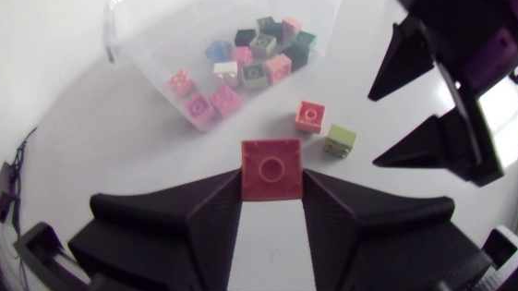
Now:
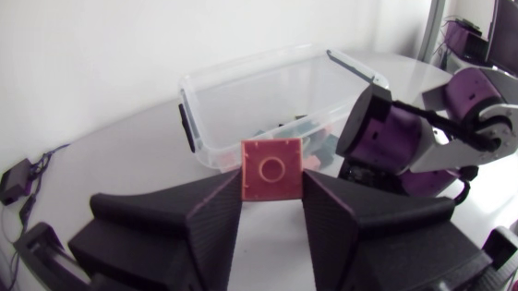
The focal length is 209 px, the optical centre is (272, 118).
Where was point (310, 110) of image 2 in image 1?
[273, 10]
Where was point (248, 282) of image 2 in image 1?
hidden
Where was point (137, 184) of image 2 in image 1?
[93, 138]
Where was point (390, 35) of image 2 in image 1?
out of view
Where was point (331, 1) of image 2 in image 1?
out of view
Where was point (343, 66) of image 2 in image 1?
out of view
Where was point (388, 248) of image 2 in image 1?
on the gripper
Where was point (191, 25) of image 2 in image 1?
out of view
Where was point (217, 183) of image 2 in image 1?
on the gripper
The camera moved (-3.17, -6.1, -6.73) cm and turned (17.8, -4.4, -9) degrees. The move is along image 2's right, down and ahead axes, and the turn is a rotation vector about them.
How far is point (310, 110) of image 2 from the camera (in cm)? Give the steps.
Match in image 1: (273, 10)
Lens distortion: too large to triangulate
Estimated depth ≈ 46.4 cm
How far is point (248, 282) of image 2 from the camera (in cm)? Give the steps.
Match in image 1: hidden, so can't triangulate
Estimated depth ≈ 22.8 cm
